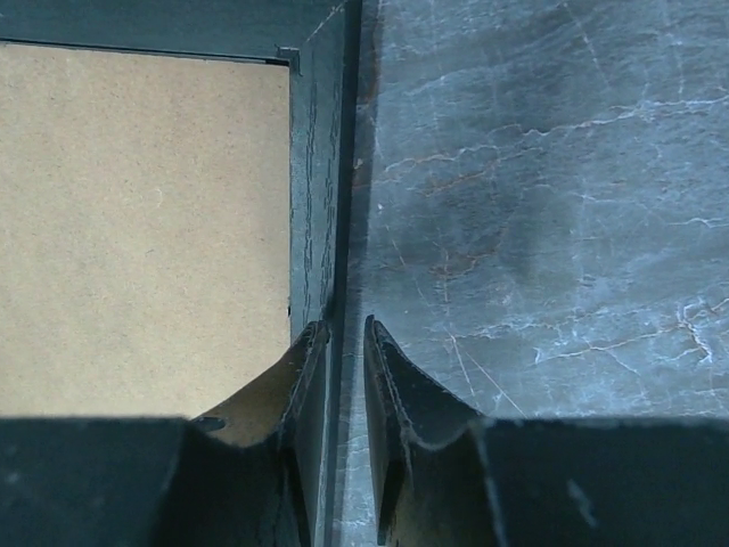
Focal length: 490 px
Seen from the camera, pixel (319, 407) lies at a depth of 111 mm.
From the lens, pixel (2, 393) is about 215 mm away.
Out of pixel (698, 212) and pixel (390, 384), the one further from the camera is pixel (698, 212).
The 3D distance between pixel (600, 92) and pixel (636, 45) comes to 12 mm.
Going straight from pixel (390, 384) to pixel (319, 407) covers 25 mm.
